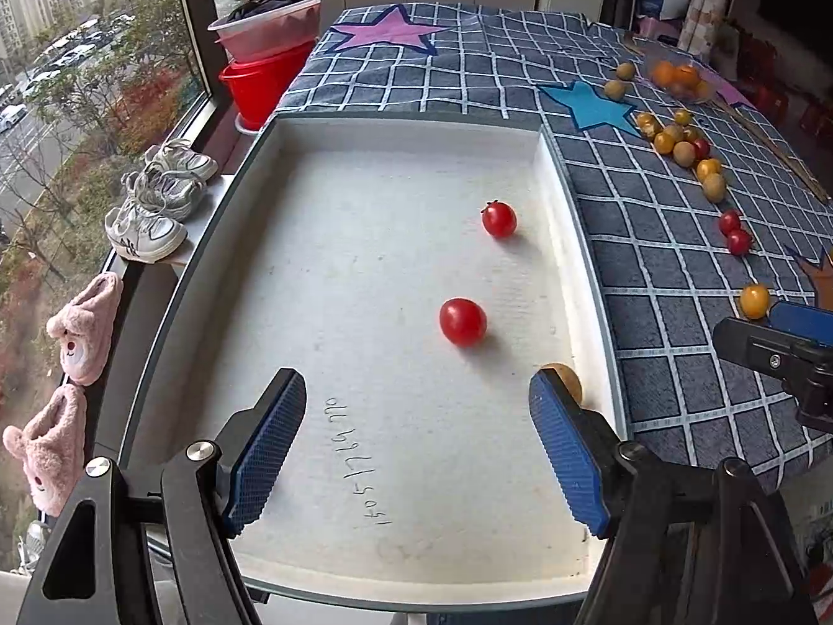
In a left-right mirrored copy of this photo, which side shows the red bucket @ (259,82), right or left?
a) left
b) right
b
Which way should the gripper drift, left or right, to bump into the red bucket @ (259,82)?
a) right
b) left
b
